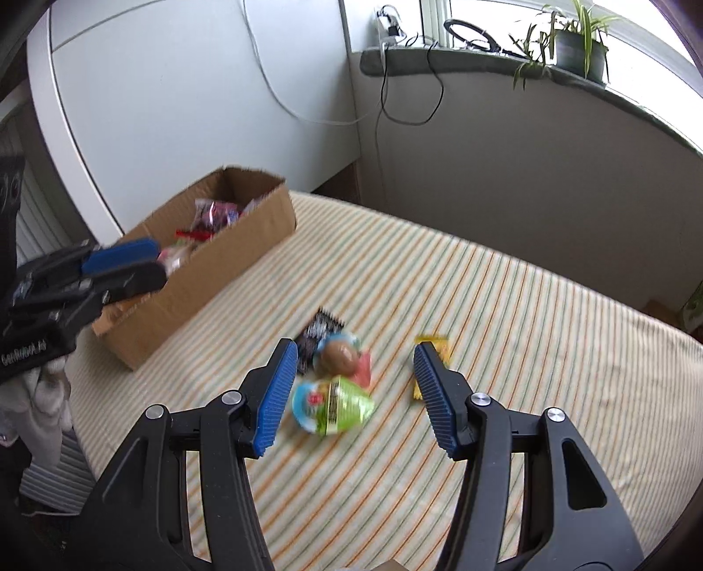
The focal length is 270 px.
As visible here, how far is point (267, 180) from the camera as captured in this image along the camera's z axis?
0.298 m

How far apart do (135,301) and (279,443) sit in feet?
0.683

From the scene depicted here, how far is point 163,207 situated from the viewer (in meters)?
0.302

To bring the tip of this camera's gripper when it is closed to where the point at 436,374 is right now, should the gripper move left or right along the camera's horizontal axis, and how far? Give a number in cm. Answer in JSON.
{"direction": "right", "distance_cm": 2.9}

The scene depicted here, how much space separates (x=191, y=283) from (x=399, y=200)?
0.641 meters

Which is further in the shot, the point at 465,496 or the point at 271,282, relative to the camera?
the point at 271,282

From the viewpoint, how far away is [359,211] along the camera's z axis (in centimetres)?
32.0

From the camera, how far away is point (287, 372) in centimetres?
10.3

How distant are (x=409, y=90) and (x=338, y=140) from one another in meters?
0.225

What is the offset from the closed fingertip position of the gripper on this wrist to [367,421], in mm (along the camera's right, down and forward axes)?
(9, 60, 34)

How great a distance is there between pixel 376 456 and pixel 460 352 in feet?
0.320

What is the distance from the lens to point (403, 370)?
185mm

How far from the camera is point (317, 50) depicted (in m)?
0.443

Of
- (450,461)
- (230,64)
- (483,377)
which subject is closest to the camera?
(450,461)

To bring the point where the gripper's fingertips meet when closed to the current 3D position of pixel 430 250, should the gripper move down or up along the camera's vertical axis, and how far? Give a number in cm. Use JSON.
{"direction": "up", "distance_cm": 6.4}

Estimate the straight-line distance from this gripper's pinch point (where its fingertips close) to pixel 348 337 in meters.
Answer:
0.074

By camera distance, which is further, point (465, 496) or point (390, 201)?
point (390, 201)

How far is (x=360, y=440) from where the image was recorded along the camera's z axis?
155 millimetres

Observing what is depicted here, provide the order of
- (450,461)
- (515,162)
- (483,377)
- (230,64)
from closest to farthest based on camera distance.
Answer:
1. (450,461)
2. (483,377)
3. (230,64)
4. (515,162)

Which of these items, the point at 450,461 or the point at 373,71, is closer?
the point at 450,461

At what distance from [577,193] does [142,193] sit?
0.814m

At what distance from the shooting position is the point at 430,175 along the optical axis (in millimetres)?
631

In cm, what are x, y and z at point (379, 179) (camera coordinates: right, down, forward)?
(7.6, -28.0, 74.1)

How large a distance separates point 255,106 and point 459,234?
1.930ft

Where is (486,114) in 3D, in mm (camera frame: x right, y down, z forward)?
(281, -344, 446)

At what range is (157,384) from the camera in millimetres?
189

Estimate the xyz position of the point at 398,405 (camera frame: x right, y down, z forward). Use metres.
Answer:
(0.031, 0.087, 0.169)
